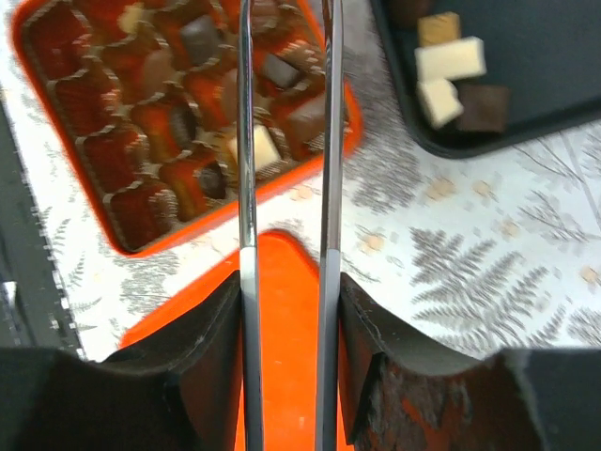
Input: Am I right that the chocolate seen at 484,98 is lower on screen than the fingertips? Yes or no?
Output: No.
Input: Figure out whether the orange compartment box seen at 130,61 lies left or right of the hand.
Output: Going by the photo, left.
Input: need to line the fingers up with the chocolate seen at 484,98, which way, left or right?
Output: Right, I think.
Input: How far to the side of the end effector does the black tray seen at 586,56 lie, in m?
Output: 0.180 metres right, more or less.
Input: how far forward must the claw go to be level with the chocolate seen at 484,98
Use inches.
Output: 5.4 inches along the approach axis.
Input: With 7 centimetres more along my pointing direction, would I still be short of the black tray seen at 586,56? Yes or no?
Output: Yes.
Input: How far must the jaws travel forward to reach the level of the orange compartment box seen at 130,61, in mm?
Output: That'd be 191 millimetres.
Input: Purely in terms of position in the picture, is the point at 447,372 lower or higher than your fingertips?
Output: In the picture, the point at 447,372 appears lower than the fingertips.
